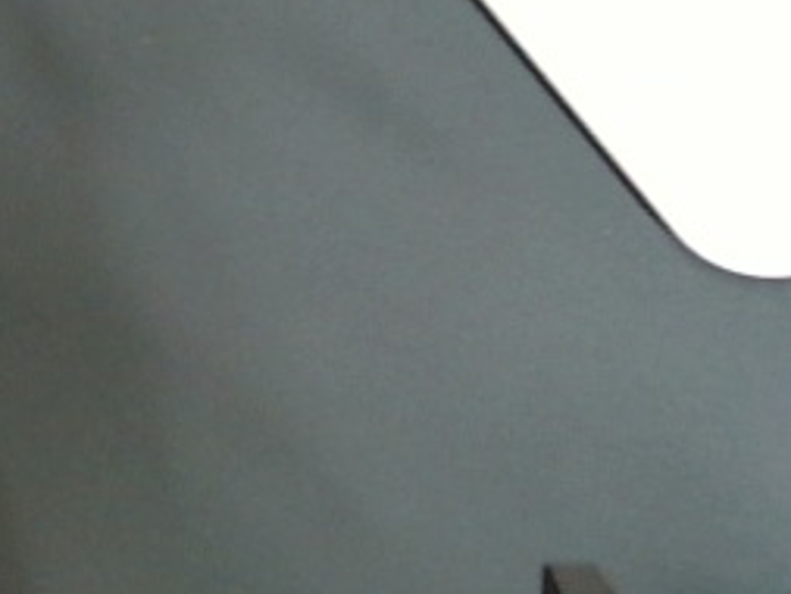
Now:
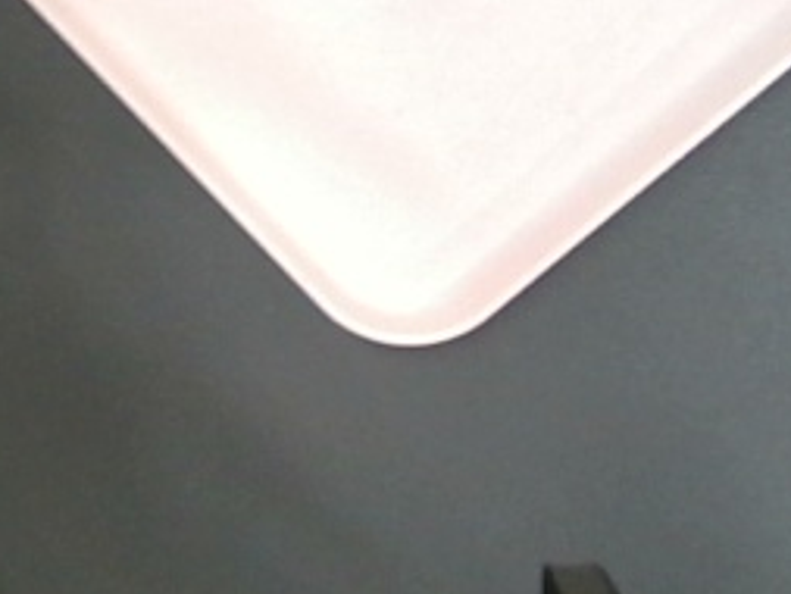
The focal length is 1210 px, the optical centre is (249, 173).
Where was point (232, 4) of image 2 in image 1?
out of view
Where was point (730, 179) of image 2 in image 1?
out of view
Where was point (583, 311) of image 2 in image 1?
out of view
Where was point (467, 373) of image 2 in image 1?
out of view
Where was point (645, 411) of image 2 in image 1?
out of view
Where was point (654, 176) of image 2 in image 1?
out of view
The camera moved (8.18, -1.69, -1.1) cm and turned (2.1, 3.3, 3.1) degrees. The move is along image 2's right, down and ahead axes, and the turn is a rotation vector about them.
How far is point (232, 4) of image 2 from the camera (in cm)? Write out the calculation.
In image 1: out of view, so can't triangulate
Depth: about 35.5 cm
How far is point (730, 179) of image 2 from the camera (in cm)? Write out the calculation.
In image 1: out of view, so can't triangulate
Depth: about 35.8 cm
